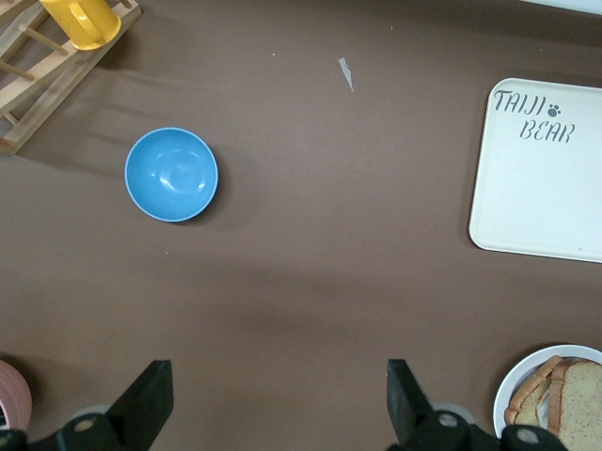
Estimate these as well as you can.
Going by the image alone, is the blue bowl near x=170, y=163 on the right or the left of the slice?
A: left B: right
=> A
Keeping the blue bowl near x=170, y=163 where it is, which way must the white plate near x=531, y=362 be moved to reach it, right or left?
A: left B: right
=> A
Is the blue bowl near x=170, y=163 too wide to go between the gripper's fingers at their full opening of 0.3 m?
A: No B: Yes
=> A
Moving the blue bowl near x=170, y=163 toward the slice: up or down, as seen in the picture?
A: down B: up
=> A
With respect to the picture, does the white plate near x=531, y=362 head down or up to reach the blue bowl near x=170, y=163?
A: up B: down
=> A
